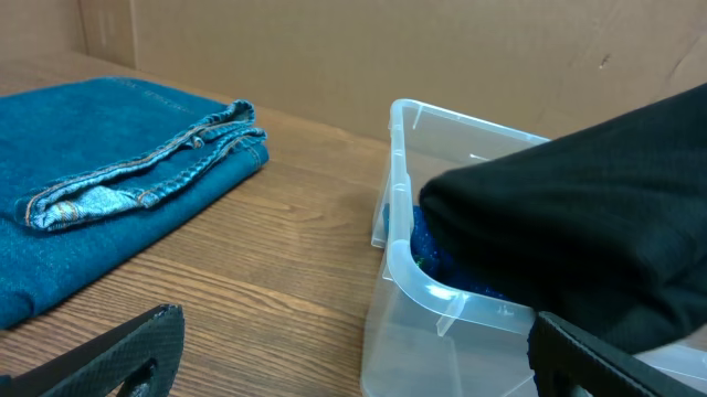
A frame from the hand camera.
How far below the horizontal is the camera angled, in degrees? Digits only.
32

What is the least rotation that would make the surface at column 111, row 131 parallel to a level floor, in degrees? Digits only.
1

